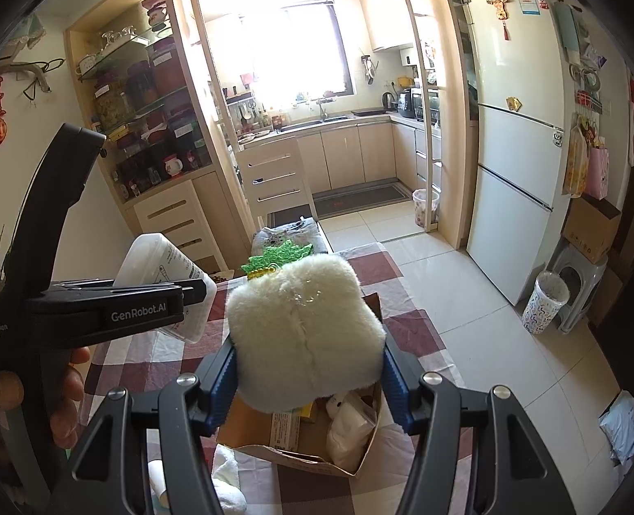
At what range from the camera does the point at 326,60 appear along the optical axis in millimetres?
2020

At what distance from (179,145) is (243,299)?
149.7 centimetres

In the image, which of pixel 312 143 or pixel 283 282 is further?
pixel 312 143

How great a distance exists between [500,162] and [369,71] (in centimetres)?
176.3

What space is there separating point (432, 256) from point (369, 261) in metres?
1.275

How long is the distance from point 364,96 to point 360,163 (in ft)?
2.600

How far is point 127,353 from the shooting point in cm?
49.1

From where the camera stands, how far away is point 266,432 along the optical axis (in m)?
0.316

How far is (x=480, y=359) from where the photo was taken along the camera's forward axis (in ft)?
3.403

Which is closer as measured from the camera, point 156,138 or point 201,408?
point 201,408

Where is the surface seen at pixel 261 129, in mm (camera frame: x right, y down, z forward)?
(-566, -1320, 2313)

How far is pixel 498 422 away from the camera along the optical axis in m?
0.045

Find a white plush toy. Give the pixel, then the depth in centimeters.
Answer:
(303, 331), 9.7 centimeters

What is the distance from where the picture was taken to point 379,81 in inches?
84.39

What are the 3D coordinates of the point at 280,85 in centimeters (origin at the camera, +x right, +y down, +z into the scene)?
(-37.2, -179.5, 214.9)

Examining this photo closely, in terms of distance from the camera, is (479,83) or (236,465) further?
(479,83)

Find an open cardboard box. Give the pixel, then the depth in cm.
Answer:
[303, 447], 29.9 cm

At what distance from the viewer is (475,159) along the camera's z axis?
1.346m

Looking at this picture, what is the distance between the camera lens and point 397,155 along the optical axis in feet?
7.739

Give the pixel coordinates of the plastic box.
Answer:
(165,273)
